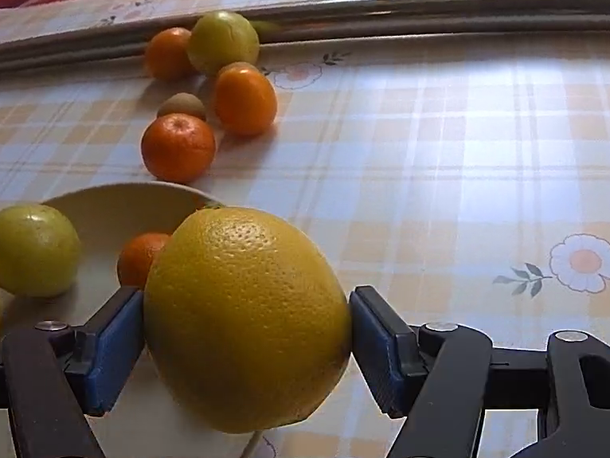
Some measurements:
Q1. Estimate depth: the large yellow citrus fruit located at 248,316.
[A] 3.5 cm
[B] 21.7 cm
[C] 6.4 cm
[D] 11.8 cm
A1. [D]

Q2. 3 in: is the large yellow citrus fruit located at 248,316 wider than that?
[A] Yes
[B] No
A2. [B]

